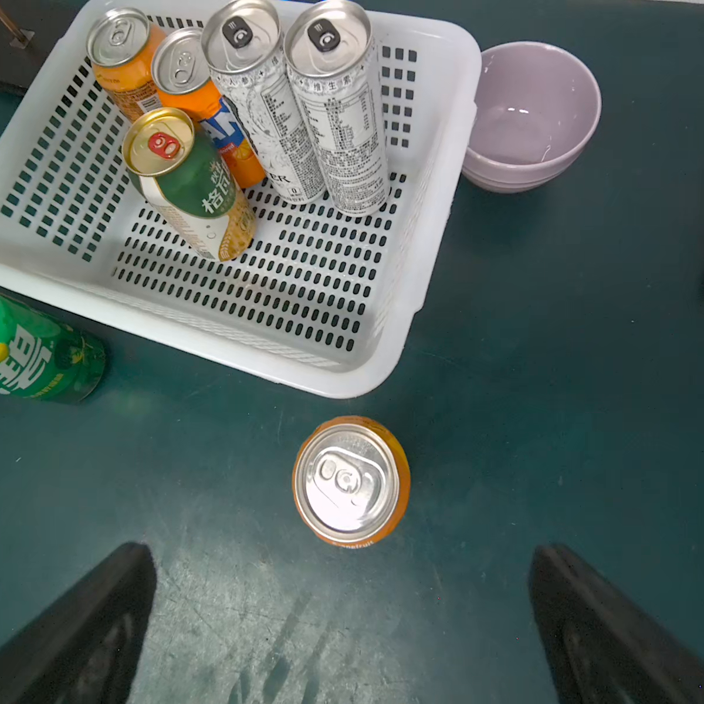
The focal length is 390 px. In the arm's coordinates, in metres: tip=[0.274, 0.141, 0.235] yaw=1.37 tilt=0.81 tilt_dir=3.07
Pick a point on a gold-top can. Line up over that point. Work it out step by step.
Gold-top can: pixel (351, 482)
Spot straight below the gripper: (365, 529)
Gap right in the image: about -0.007 m
Gap up in the image: about 0.021 m
Image right, in the arm's axes = (cos(yaw), sin(yaw)) = (cos(1.37), sin(1.37)) = (0.199, 0.980)
Image up, in the arm's axes = (-sin(yaw), cos(yaw)) = (-0.980, 0.199)
Move = gap right * image right + gap up * image up = -0.007 * (0.199, 0.980) + 0.021 * (-0.980, 0.199) = (-0.022, -0.003) m
New position = tip + move = (0.274, 0.141) + (-0.022, -0.003) = (0.252, 0.138) m
Length of the move = sqrt((-0.022)^2 + (-0.003)^2) = 0.022 m
Already lined up (within 0.02 m)? 0.022 >= 0.02, so no
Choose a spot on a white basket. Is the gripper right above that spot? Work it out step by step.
White basket: pixel (300, 314)
Spot straight below the gripper: (365, 529)
Gap right in the image: about -0.062 m
Gap up in the image: about 0.158 m
Image right, in the arm's axes = (cos(yaw), sin(yaw)) = (cos(1.37), sin(1.37)) = (0.199, 0.980)
Image up, in the arm's axes = (-sin(yaw), cos(yaw)) = (-0.980, 0.199)
Move = gap right * image right + gap up * image up = -0.062 * (0.199, 0.980) + 0.158 * (-0.980, 0.199) = (-0.167, -0.029) m
New position = tip + move = (0.274, 0.141) + (-0.167, -0.029) = (0.107, 0.112) m
Length of the move = sqrt((-0.167)^2 + (-0.029)^2) = 0.169 m
Lined up (within 0.02 m)? 0.169 >= 0.02, so no
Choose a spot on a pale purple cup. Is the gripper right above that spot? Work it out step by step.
Pale purple cup: pixel (539, 91)
Spot straight below the gripper: (365, 529)
Gap right in the image: about 0.153 m
Gap up in the image: about 0.322 m
Image right, in the arm's axes = (cos(yaw), sin(yaw)) = (cos(1.37), sin(1.37)) = (0.199, 0.980)
Image up, in the arm's axes = (-sin(yaw), cos(yaw)) = (-0.980, 0.199)
Move = gap right * image right + gap up * image up = 0.153 * (0.199, 0.980) + 0.322 * (-0.980, 0.199) = (-0.285, 0.214) m
New position = tip + move = (0.274, 0.141) + (-0.285, 0.214) = (-0.011, 0.355) m
Length of the move = sqrt((-0.285)^2 + 0.214^2) = 0.356 m
Lined up (within 0.02 m)? 0.356 >= 0.02, so no
